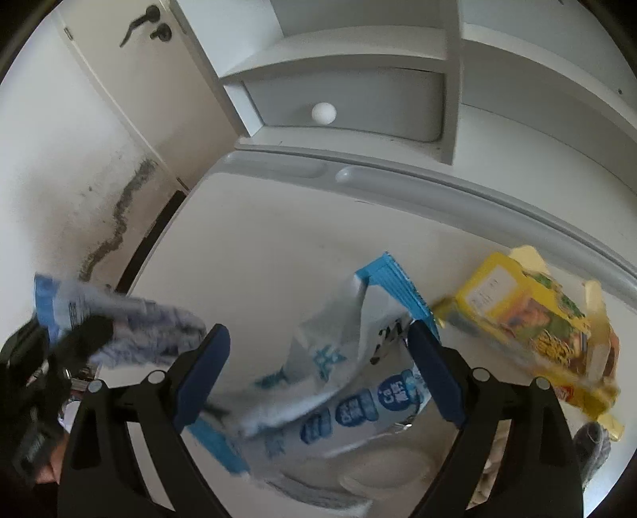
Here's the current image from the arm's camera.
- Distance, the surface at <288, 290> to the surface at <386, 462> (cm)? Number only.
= 13.9
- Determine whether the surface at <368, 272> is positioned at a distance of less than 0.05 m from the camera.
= No
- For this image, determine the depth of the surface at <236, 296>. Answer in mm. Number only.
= 187
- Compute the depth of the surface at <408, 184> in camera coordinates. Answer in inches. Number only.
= 7.7
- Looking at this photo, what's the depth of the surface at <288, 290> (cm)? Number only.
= 17.8
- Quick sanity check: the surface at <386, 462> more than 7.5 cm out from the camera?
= Yes
